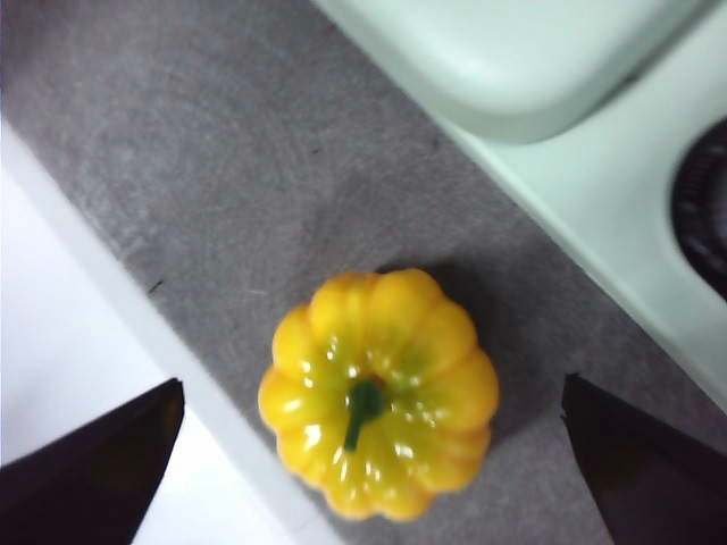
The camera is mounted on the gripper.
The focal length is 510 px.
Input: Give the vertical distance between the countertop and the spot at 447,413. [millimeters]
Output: ~49 millimeters
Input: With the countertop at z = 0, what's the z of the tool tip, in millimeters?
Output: ~86 millimeters
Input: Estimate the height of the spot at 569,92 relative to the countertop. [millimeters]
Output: ~83 millimeters
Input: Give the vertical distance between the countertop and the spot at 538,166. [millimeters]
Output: ~56 millimeters
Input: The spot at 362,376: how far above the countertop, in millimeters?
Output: ~51 millimeters
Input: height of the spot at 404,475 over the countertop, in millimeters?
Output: ~52 millimeters
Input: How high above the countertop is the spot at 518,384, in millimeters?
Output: ~0 millimeters
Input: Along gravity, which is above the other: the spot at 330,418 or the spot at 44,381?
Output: The spot at 330,418
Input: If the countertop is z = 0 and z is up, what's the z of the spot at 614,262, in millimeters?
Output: ~55 millimeters
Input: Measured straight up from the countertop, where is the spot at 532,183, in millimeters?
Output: ~55 millimeters
